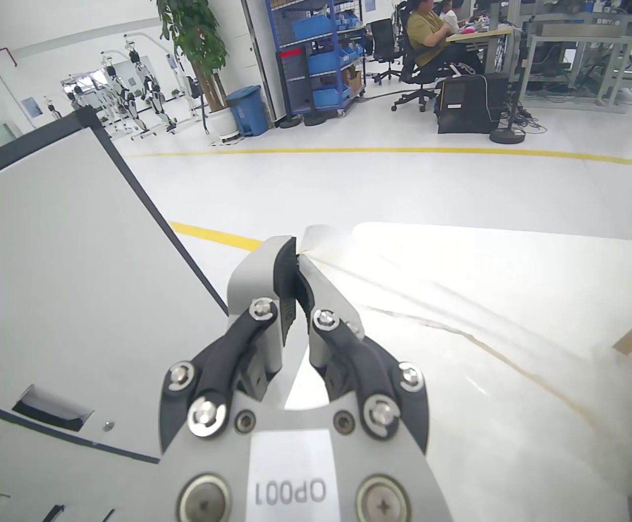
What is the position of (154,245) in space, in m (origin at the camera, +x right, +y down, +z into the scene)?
(-0.253, -0.020, 0.405)

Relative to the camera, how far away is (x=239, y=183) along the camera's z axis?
86.39 inches

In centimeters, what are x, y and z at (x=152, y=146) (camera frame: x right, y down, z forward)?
(-248.5, -185.1, 387.0)

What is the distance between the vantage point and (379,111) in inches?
117.65

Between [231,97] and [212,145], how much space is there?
680 mm

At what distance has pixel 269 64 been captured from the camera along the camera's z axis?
2.950 metres

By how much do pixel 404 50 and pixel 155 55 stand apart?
4.982 metres

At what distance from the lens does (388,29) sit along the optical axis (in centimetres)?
362.5

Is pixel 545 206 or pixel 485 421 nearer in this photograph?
pixel 485 421

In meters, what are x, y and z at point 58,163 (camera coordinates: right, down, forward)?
(-0.303, -0.116, 0.273)

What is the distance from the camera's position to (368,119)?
286.0 cm

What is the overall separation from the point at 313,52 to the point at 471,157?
8.071 feet

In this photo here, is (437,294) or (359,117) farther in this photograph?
(359,117)

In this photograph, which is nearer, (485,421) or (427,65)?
(485,421)

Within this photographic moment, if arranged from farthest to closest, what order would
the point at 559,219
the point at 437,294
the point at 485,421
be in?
the point at 559,219
the point at 437,294
the point at 485,421

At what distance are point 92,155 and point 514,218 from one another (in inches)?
67.15

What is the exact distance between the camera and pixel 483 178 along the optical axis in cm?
153.8

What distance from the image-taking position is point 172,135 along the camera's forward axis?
13.981 feet

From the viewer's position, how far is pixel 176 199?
2.191 m

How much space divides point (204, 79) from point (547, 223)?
12.106 feet

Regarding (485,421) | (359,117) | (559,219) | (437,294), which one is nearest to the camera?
(485,421)

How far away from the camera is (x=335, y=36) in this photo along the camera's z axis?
2.608 meters

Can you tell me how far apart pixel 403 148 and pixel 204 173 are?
204.1cm
